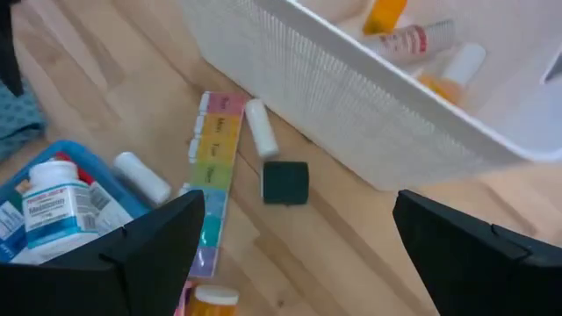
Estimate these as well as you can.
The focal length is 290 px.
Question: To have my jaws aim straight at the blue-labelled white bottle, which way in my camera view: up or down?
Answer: down

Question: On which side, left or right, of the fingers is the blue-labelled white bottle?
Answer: left

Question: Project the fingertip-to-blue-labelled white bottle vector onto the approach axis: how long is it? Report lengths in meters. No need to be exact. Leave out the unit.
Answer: 0.14

